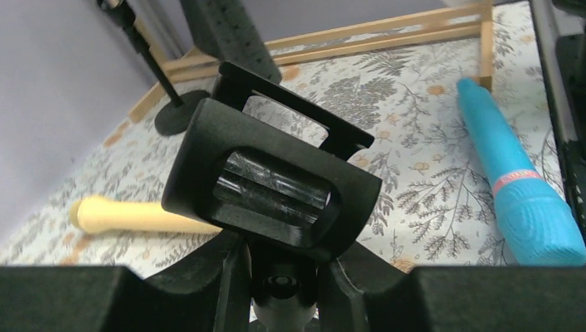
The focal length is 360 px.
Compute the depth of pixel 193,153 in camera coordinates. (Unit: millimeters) 76
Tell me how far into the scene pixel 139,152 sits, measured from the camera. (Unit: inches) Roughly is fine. 23
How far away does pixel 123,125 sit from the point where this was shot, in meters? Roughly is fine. 0.69
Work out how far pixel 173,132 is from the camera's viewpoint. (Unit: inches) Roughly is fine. 23
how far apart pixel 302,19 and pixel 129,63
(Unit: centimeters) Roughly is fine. 39
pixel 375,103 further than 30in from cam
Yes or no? No
